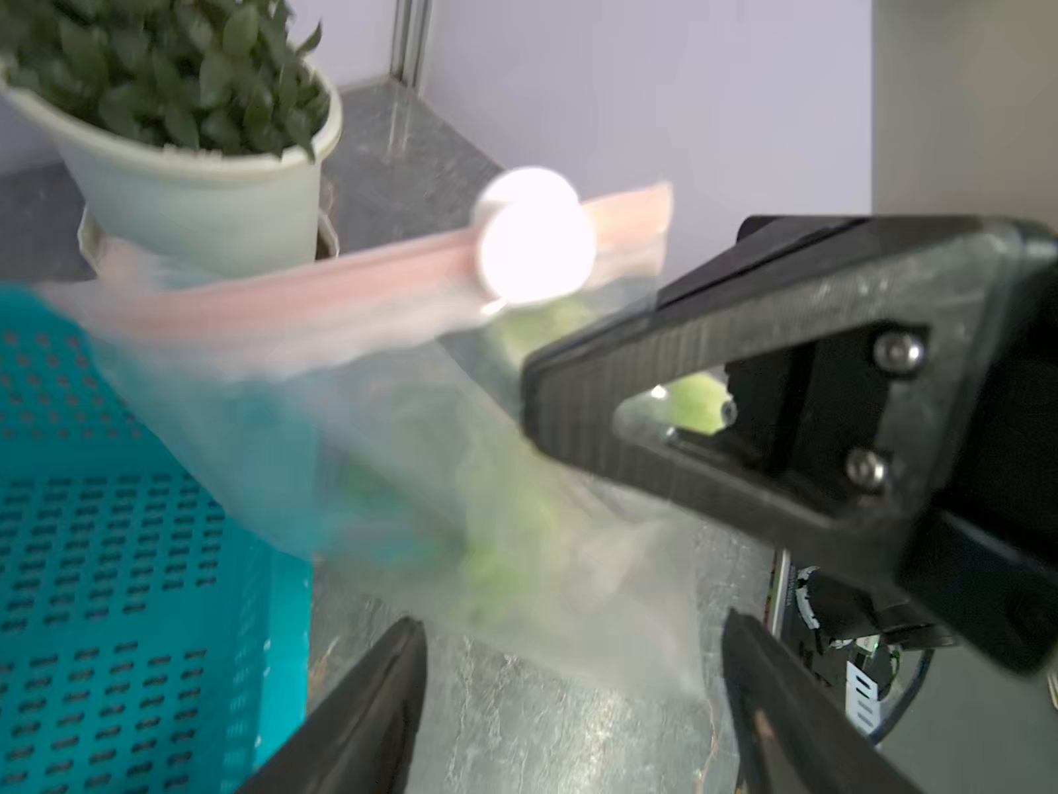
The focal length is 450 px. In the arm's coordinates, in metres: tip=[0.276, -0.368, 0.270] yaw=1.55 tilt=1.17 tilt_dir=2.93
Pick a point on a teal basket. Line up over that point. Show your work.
Teal basket: at (96, 551)
Going straight down, the gripper lands at: (407, 720)
Gap right in the picture: about -0.188 m
Gap up in the picture: about 0.070 m
Picture right, in the arm's axes = (cos(yaw), sin(yaw)) = (cos(1.55), sin(1.55)) = (0.021, 1.000)
Picture up, in the arm's axes = (-sin(yaw), cos(yaw)) = (-1.000, 0.021)
Move = gap right * picture right + gap up * picture up = -0.188 * (0.021, 1.000) + 0.070 * (-1.000, 0.021) = (-0.074, -0.187) m
New position = tip + move = (0.276, -0.368) + (-0.074, -0.187) = (0.202, -0.555) m
Distance to move = sqrt((-0.074)^2 + (-0.187)^2) = 0.201 m
Lined up to begin with (within 0.02 m)? 0.201 >= 0.02, so no
